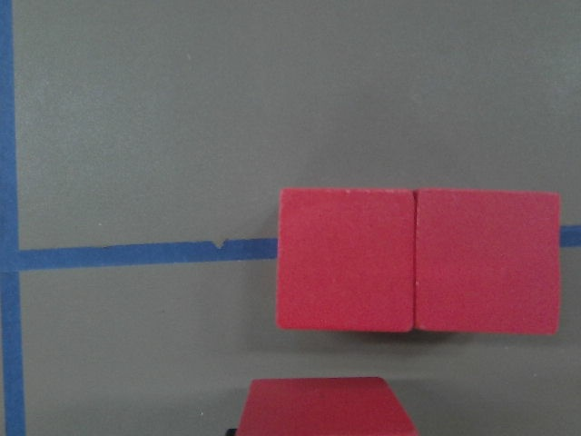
Question: What's the z-distance of point column 389, row 112 from the camera? Tell me briefly.
Answer: The depth is 0.203 metres.

Question: Check: point column 413, row 34 nearer than 0.09 metres to camera? (yes/no)
Answer: No.

Question: Where along the depth axis is point column 486, row 163, counting from the camera? Tell me briefly.
Answer: It's roughly 0.201 metres from the lens.

Question: Find the real distance, not the image one, between point column 389, row 112 and point column 171, row 299. Tell me briefly.
Answer: Looks like 0.139 metres.

Question: Report the depth value at point column 141, row 95. Tell me briefly.
Answer: Its depth is about 0.207 metres.

Question: Which is farther from the spot the photo was taken from, point column 361, row 143 or point column 548, row 218? Tell me briefly.
Answer: Point column 361, row 143, it's more distant.

